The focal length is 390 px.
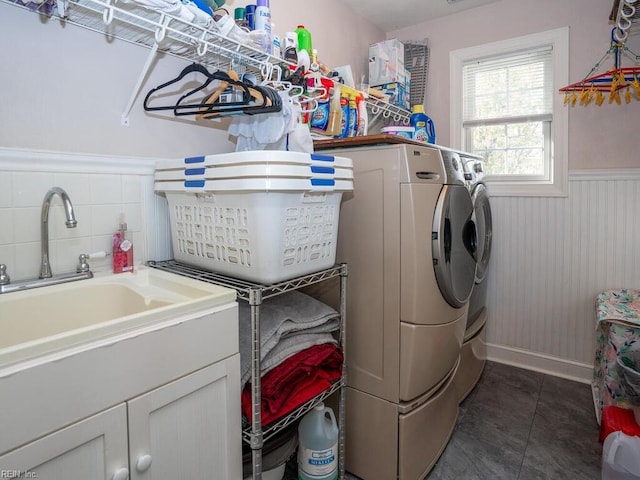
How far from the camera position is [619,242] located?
2.40 metres

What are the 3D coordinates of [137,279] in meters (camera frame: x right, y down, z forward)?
(-0.63, 0.14, 1.35)

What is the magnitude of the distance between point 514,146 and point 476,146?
0.26 meters

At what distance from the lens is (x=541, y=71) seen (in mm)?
2621

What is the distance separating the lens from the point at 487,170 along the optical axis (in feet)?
9.47

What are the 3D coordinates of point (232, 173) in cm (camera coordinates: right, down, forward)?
(-26, -20, 115)

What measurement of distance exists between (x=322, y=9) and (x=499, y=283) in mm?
2192

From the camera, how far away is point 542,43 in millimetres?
2543

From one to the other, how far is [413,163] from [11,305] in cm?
139

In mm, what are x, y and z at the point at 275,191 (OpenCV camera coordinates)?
(-128, -139, 1119)

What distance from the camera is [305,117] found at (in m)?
1.88

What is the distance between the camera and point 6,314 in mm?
1067

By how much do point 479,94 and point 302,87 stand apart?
5.52ft

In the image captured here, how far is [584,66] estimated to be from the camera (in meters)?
2.43

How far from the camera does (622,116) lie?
234cm

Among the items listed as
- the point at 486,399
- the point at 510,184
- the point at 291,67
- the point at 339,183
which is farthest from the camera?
the point at 510,184

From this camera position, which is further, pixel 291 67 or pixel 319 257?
pixel 291 67

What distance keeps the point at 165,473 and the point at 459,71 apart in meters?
2.98

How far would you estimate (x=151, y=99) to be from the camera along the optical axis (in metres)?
1.53

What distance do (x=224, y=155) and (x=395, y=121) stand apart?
1944mm

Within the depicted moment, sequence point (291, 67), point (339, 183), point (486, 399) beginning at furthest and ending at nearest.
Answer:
point (486, 399)
point (291, 67)
point (339, 183)

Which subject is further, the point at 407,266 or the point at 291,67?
the point at 291,67

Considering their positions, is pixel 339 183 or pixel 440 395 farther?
pixel 440 395
